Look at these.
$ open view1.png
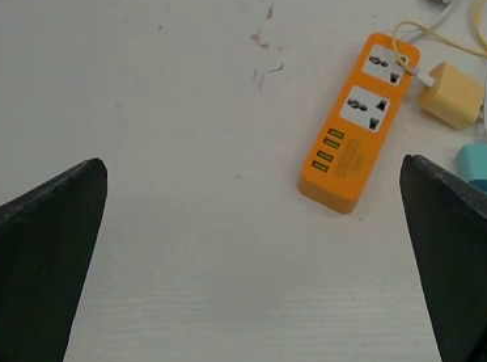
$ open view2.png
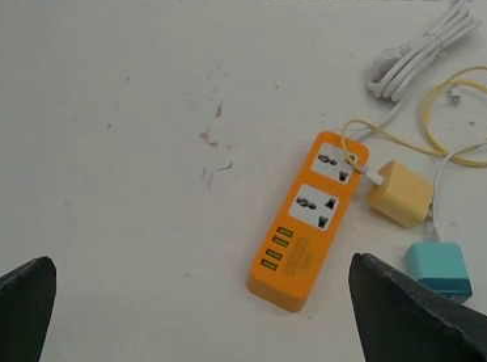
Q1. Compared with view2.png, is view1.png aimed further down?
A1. yes

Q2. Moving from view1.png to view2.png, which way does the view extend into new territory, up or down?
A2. up

